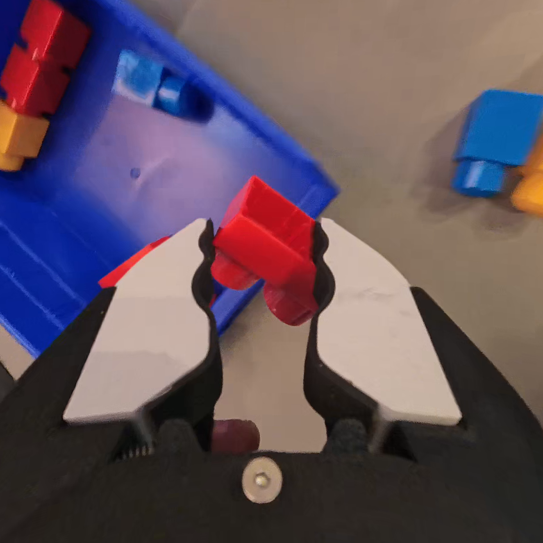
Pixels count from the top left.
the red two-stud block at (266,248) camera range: 12 centimeters
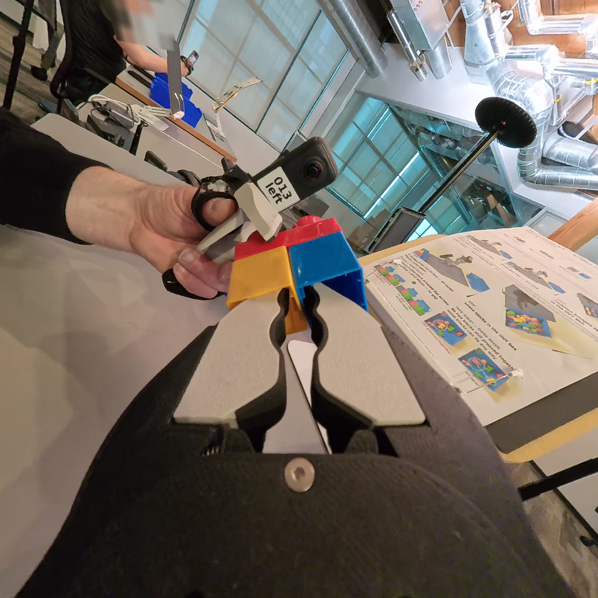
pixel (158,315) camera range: 33 centimeters
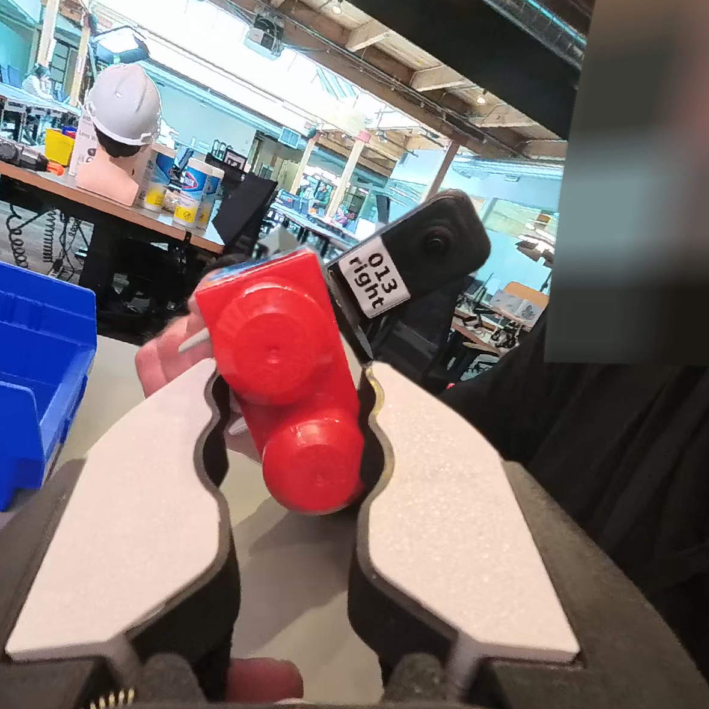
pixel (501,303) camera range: 346 centimeters
